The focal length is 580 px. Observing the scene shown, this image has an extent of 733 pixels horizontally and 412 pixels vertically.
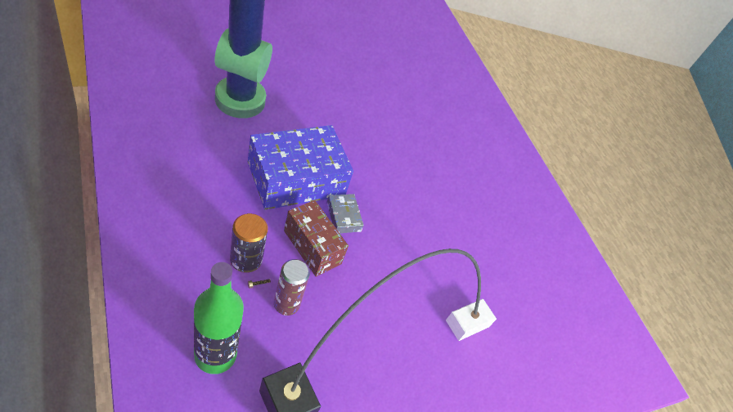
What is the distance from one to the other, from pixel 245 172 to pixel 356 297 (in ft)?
1.281

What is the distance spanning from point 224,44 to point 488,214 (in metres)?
0.740

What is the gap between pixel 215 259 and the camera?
3.849ft

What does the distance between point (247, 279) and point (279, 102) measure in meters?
0.525

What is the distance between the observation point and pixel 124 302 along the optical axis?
42.34 inches

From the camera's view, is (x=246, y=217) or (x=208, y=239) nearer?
(x=246, y=217)

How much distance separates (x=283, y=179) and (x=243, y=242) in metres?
0.193

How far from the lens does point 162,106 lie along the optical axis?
138.5 cm

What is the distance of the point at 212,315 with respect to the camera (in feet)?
2.881

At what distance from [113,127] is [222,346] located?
64.6 centimetres

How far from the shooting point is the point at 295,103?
149.8 centimetres

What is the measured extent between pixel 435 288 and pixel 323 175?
0.347 meters

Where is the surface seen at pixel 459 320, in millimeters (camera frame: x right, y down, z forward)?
(188, 233, 1170)

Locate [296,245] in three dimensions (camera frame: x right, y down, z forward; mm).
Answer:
(-148, 84, 1225)

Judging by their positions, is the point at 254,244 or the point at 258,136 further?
the point at 258,136

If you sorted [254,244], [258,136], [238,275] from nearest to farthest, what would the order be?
[254,244], [238,275], [258,136]

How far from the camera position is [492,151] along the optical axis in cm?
156.4

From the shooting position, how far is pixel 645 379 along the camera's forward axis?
1.241 meters

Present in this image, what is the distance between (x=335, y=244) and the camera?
1.173 m

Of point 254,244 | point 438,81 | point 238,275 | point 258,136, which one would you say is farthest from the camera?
point 438,81

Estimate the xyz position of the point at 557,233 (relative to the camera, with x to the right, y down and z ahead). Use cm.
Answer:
(47.6, 6.8, 143.8)

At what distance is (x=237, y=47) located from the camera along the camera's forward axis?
1.281 m
